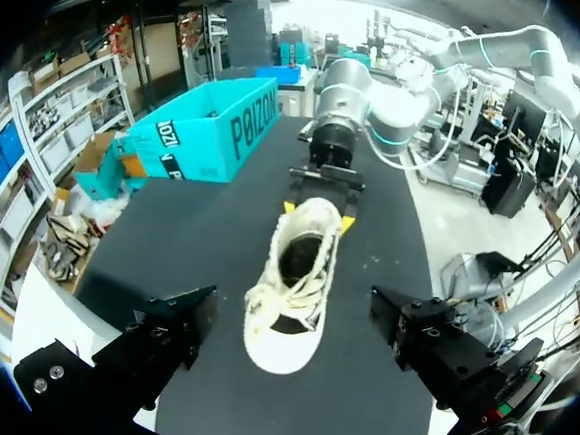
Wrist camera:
Q1. Quick one: depth of the spot at pixel (280, 82)? Tell me briefly.
A1. It's roughly 126 centimetres from the lens.

Q2. is the spot at pixel (208, 371) further away than 40 centimetres from cam
A2. No

Q3. Camera-to-spot at pixel (297, 288) range? Tell me briefly.
A3. Approximately 21 centimetres.

Q4. is the spot at pixel (172, 80) further away than 600 centimetres from cam
A4. No

Q5. Guess how far the spot at pixel (238, 254) is from the lens. Tell me briefly.
A5. That's 33 centimetres.

